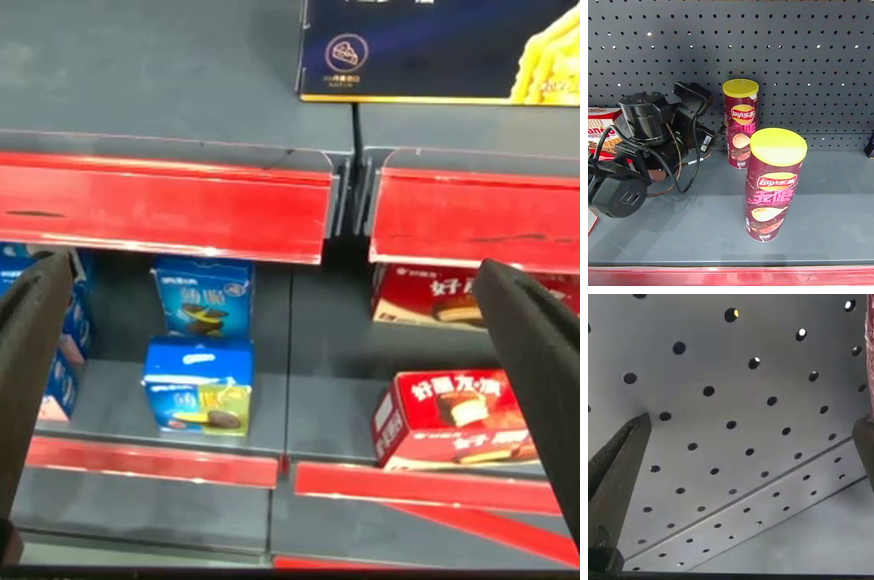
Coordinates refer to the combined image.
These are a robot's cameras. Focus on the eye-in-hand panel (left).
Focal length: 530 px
What's the front-to-back distance from the spot at pixel (252,55) to the red box at (452,419), relative to the camera?
Answer: 9.2 inches more distance.
Answer this for the image: the red rail at (32,185) closer to the camera than the spot at pixel (358,406)? (yes/no)
Answer: Yes
Find the real distance, not the image one, between the red box at (452,419) and the red rail at (32,185).
Answer: Close to 15.7 inches.
is the spot at pixel (143,103) behind the spot at pixel (398,308) depth-wise
(yes/no)
Answer: No
What's the range from the camera to the spot at pixel (143,405)?
Answer: About 22.6 inches from the camera.
In three-dimensional space, how far apart are the spot at pixel (539,411) and the spot at pixel (143,103)?
Answer: I get 7.5 inches.
Does the spot at pixel (395,368) fall at a range of less than 10 inches from the camera? (yes/no)
Answer: No
Camera distance of the spot at pixel (539,411)?
Answer: That's 4.1 inches.
